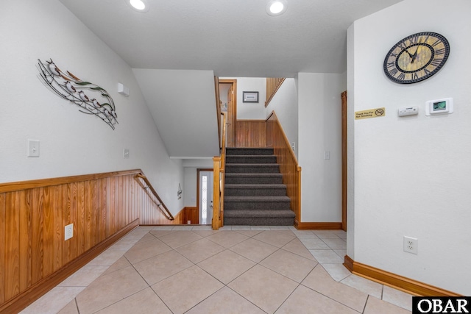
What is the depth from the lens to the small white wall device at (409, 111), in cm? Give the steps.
Opposite edges: (397, 112), (418, 110)
Real span across the view ≈ 15.7 cm
Span in pixels = √((418 - 397)² + (112 - 110)²) = 21 px
Focal length ≈ 170 px
Depth = focal length × real span / span in pixels = 170 × 15.7 / 21 = 127.1 cm
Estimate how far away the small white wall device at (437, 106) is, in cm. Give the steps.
Opposite edges: (425, 108), (453, 105)
Real span across the view ≈ 19.3 cm
Span in pixels = √((453 - 425)² + (108 - 105)²) = 28 px
Depth = focal length × real span / span in pixels = 170 × 19.3 / 28 = 117.2 cm
